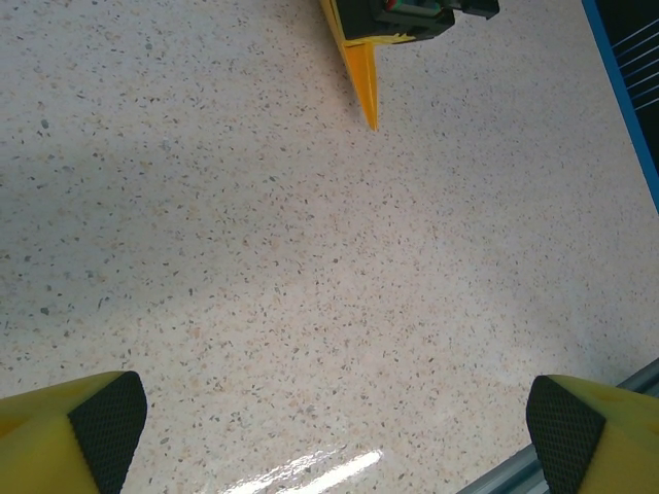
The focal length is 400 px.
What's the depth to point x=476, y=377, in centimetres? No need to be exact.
33
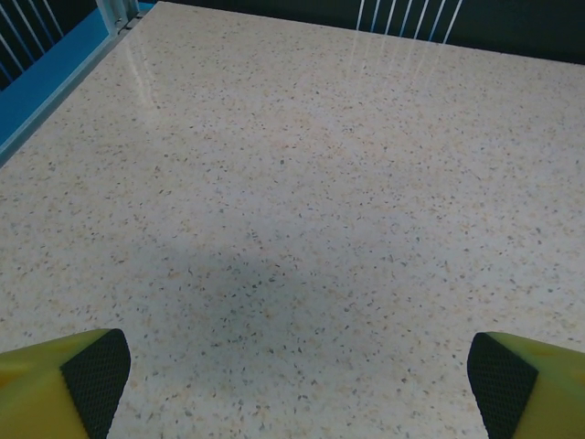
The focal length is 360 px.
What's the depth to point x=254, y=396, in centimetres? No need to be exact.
20
